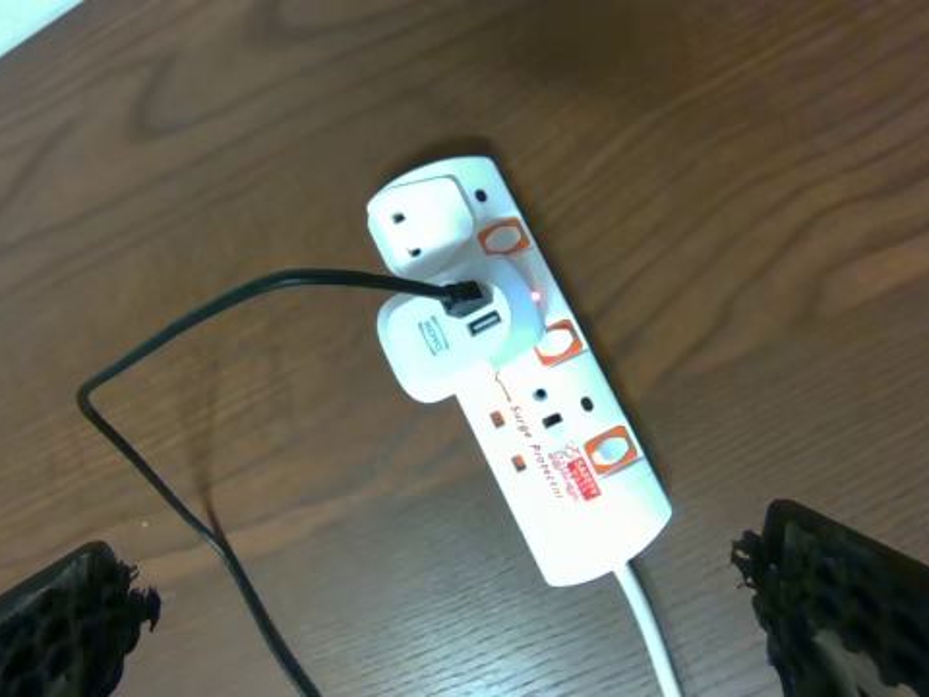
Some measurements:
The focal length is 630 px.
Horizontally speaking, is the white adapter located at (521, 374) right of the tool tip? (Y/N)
Y

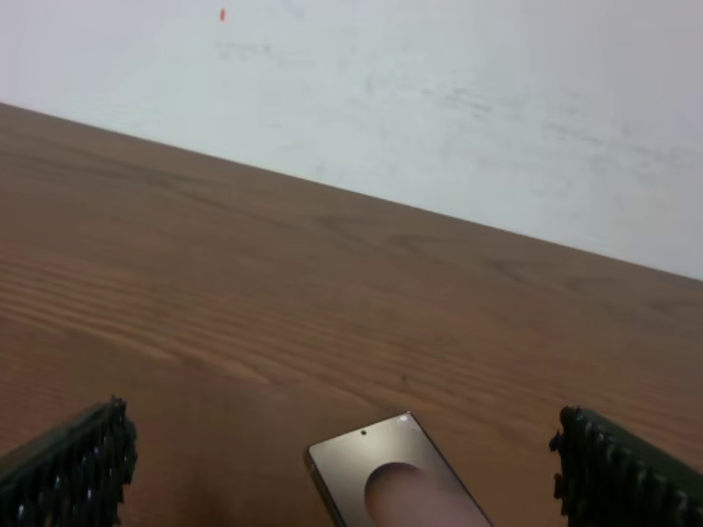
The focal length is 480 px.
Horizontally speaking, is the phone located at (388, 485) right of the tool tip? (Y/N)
Y

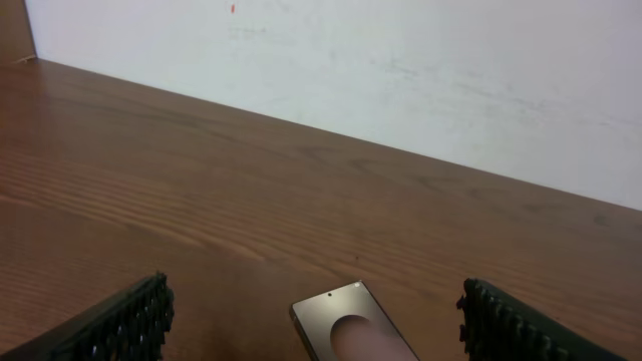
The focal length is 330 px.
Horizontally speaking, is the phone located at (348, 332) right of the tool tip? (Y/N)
Y

